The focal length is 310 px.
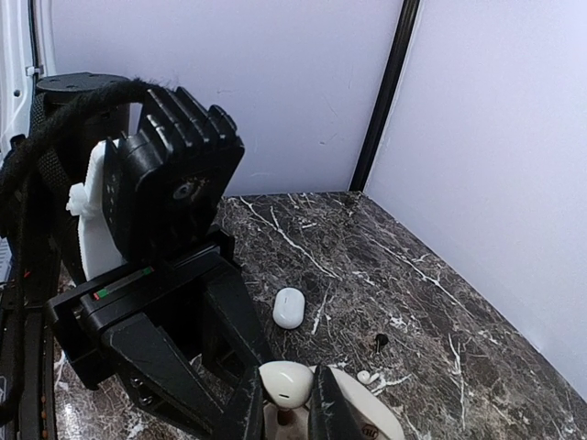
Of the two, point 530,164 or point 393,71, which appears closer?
point 530,164

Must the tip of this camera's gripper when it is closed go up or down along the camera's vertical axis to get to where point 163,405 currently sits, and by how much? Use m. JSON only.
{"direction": "down", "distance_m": 0.033}

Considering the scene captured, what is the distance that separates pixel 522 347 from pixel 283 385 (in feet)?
1.88

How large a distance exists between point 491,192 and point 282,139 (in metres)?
0.48

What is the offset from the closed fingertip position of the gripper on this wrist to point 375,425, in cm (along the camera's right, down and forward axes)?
(3.2, 2.2, 0.0)

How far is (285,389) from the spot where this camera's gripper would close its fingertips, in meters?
0.01

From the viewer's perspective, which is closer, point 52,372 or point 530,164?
point 52,372

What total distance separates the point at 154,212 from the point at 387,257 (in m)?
0.56

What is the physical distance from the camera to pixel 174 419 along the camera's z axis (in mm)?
117

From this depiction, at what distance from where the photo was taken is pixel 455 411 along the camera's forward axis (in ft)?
1.02

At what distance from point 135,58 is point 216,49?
157mm

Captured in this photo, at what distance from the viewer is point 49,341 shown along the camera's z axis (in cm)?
27.7

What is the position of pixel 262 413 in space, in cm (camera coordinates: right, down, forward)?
(-0.5, 4.7, 6.6)

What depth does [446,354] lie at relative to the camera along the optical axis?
394mm

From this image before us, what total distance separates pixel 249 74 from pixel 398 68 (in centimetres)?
39.3

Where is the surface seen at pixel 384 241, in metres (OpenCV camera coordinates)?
(0.210, 0.043, 0.638)

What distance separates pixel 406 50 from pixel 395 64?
0.163 feet

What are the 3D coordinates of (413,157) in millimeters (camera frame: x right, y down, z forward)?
(314, -156, 716)

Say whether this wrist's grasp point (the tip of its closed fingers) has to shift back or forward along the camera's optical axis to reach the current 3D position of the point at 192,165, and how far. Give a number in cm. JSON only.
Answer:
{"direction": "back", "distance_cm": 1.7}

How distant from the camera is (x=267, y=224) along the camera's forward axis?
598 mm

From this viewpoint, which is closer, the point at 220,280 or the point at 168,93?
the point at 168,93

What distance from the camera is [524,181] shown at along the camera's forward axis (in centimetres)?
47.6

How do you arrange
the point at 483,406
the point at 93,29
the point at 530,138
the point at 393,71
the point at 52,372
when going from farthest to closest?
the point at 393,71
the point at 530,138
the point at 93,29
the point at 483,406
the point at 52,372

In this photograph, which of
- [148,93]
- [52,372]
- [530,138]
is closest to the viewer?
[148,93]

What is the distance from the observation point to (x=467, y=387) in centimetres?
34.4

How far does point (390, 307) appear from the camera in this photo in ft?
1.53

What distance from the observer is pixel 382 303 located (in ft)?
1.54
